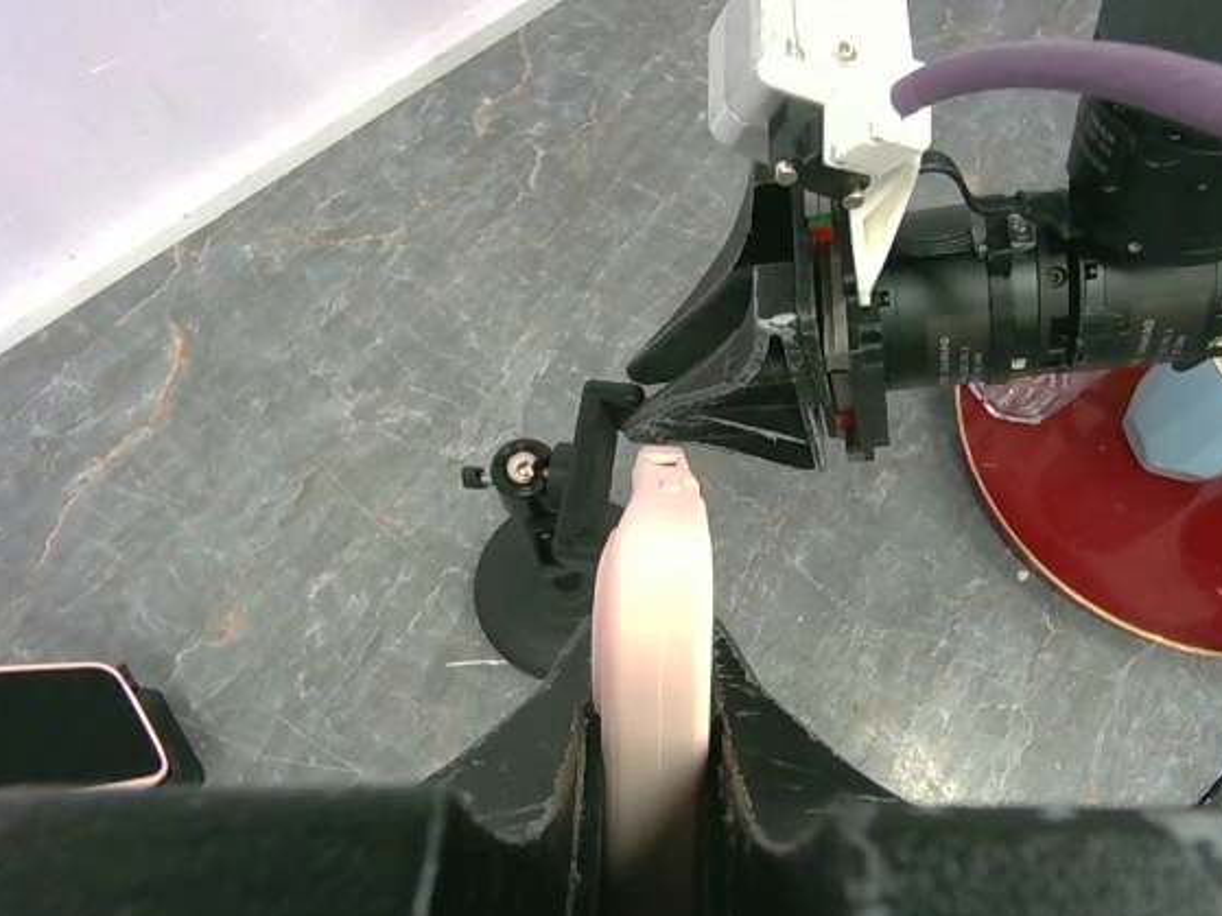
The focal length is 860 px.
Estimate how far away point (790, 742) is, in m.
0.091
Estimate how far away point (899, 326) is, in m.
0.258
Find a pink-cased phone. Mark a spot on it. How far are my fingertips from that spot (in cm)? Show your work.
Where the fingertips would meet: pixel (658, 634), depth ≈ 14.9 cm
Pink-cased phone: pixel (652, 602), depth ≈ 9.4 cm
Forward = object depth - fingertip depth = 9.4 - 14.9 = -5.5 cm
Right of the fingertips ≈ 0.0 cm
Down from the fingertips ≈ -1.0 cm
Straight-line distance = √(forward² + right² + down²) = √((-5.5)² + 0.0² + (-1.0)²) = 5.6 cm
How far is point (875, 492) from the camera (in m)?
0.529
